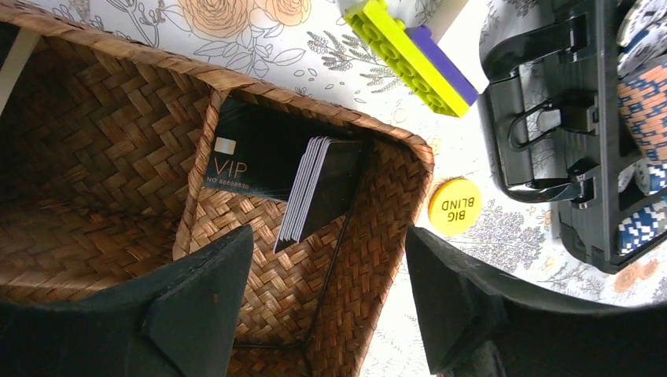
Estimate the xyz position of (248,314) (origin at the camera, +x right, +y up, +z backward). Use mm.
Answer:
(-65, -92, -254)

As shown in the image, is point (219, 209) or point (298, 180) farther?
point (219, 209)

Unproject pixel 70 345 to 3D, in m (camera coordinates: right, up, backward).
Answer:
(-0.040, -0.023, -0.050)

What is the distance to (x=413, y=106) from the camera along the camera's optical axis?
0.243m

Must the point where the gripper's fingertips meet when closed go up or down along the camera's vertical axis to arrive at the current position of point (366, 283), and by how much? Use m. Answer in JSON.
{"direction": "down", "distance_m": 0.037}

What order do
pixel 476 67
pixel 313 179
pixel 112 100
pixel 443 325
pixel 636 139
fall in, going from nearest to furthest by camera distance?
1. pixel 443 325
2. pixel 313 179
3. pixel 112 100
4. pixel 476 67
5. pixel 636 139

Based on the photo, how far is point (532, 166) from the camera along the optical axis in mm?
269

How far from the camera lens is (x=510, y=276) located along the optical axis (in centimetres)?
9.1

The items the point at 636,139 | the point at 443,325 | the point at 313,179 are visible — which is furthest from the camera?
the point at 636,139

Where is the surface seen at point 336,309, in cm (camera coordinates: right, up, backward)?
(0.1, -8.3, -23.9)

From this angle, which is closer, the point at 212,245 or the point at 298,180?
the point at 212,245

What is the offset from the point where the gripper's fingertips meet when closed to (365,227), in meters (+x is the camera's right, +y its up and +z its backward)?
(0.022, -0.004, -0.070)

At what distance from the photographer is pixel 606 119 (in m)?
0.237

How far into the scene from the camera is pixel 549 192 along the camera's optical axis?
27.4 centimetres

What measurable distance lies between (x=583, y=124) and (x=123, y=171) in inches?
12.02

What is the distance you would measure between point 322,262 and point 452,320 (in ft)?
0.558

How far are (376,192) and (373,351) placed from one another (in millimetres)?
179

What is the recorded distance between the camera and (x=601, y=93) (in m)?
0.229

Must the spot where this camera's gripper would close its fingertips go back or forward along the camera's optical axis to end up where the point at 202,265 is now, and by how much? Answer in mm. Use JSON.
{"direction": "back", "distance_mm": 53}

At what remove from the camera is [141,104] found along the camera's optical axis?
187 millimetres

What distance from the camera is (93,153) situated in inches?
7.33

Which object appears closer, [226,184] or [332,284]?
[226,184]

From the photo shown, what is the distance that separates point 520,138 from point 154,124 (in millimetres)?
252

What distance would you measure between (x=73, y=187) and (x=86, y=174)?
0.033ft

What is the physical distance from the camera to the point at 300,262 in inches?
9.91

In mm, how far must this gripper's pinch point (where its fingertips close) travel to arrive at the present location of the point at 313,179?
28

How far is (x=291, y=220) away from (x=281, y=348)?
0.154 m
